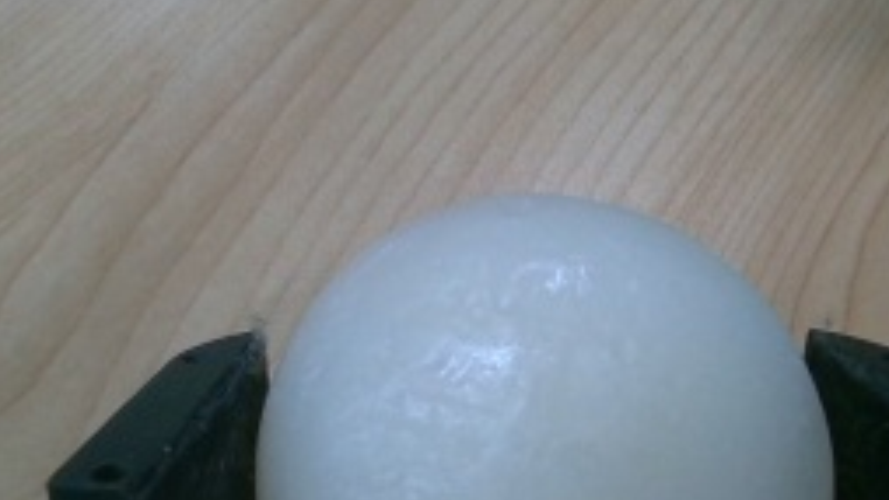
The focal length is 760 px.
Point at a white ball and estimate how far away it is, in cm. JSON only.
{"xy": [544, 445], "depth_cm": 6.9}
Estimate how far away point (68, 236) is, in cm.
12.7
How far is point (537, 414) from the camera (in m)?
0.069
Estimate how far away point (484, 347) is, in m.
0.072
